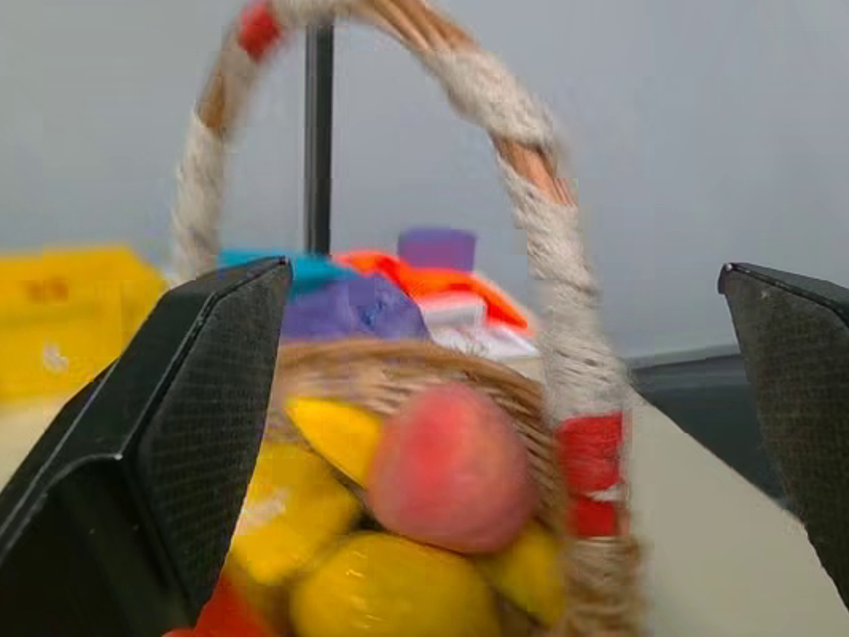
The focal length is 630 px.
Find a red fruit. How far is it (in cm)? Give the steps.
Location: (453, 486)
Edge pixels: (434, 544), (484, 393)
Apparent size = √((484 - 434)² + (544 - 393)²) = 159 px
Actual size ≈ 6.0 cm
Depth = focal length × actual size / apparent size = 630 × 6.0 / 159 = 23.8 cm
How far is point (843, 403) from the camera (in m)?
0.071
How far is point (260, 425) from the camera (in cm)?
8.7
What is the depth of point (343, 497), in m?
0.269
